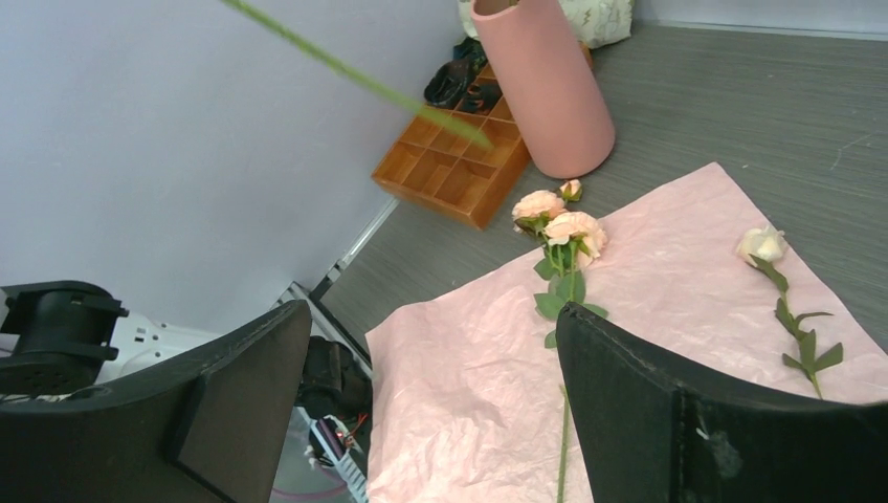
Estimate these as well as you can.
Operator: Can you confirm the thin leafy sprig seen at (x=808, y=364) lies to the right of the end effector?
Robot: Yes.
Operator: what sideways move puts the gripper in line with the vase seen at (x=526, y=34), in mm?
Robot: Right by 99 mm.
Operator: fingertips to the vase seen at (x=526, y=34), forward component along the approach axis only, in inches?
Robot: 16.3 in.
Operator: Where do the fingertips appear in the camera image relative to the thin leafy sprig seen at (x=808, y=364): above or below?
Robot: Above.
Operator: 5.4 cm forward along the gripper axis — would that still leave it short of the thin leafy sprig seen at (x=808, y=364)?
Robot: Yes.
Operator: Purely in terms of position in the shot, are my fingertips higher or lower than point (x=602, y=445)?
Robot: Higher.
